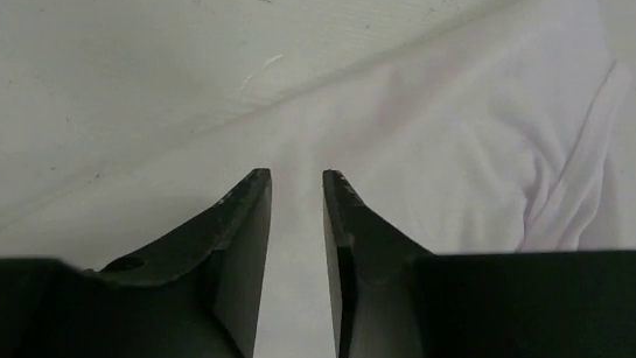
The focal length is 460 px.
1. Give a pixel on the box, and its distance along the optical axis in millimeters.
no box in this image
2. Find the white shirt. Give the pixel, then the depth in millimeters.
x=469, y=135, 251 mm
